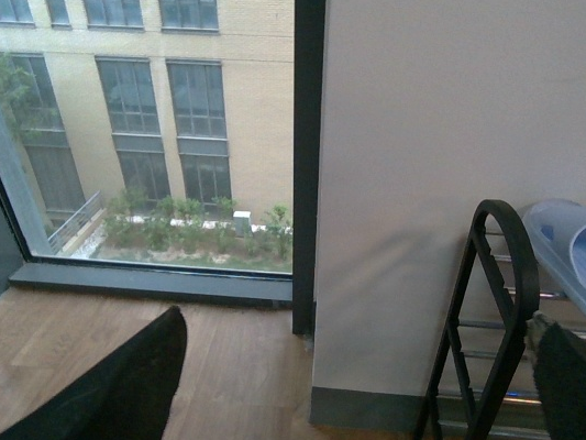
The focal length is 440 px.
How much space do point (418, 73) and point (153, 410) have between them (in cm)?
47.9

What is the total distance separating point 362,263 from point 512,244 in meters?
0.248

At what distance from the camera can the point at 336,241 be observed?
61.0cm

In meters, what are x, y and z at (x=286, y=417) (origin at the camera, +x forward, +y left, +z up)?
(0.863, 0.013, -0.393)

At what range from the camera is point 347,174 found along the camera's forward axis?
559 mm

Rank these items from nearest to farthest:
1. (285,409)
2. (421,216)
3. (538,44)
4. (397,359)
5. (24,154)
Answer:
1. (538,44)
2. (421,216)
3. (397,359)
4. (285,409)
5. (24,154)

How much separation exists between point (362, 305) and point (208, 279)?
2.061 ft

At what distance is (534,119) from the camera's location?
49.4 centimetres

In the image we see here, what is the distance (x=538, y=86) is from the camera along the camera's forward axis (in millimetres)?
476

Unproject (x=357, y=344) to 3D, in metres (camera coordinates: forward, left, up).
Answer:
(0.697, -0.105, -0.201)

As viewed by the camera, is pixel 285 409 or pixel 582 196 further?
pixel 285 409

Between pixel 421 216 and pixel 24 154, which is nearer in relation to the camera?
pixel 421 216

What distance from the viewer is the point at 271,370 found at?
96.9 cm

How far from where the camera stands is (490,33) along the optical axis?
45.5 centimetres

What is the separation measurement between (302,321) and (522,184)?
591mm

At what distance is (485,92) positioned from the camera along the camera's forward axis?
487 mm

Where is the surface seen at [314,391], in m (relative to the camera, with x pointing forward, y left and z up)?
(0.787, -0.040, -0.310)

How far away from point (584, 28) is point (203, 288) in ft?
3.196

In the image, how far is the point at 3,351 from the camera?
1.039m

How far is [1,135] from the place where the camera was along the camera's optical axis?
3.474 feet

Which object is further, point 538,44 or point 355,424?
point 355,424

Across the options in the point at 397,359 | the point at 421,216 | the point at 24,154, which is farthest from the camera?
the point at 24,154

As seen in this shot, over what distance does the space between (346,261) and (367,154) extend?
6.38 inches
